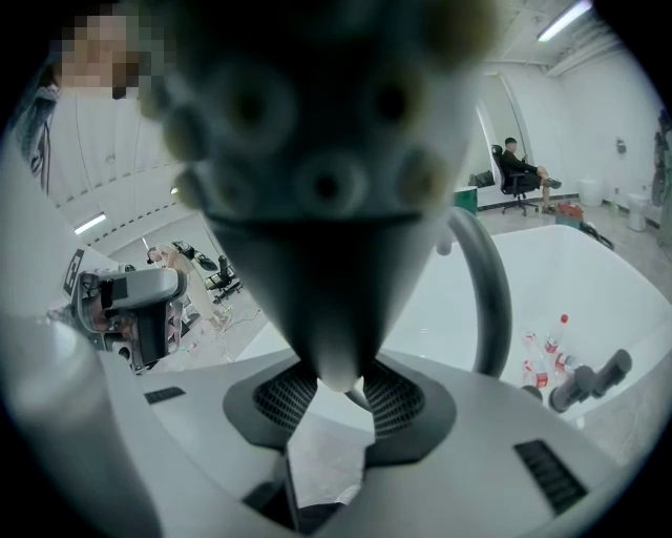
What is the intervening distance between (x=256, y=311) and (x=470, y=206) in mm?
3911

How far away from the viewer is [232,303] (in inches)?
128.78

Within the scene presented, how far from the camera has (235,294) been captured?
3.74m

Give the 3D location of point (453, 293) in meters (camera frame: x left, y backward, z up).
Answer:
(-0.634, -0.761, -0.138)

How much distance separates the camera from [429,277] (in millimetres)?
793

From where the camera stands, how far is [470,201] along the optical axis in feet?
6.52

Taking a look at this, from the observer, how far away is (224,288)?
3.91 m

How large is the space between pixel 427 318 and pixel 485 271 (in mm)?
888

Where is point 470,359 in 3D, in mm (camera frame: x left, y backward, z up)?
(-674, -600, -464)

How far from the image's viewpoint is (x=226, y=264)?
12.519ft

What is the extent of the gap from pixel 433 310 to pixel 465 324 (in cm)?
22.3

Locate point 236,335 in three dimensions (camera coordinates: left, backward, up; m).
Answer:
(1.509, -2.022, -0.996)

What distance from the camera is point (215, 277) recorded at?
12.382ft

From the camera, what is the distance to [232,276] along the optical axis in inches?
151.45

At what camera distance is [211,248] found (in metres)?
3.94
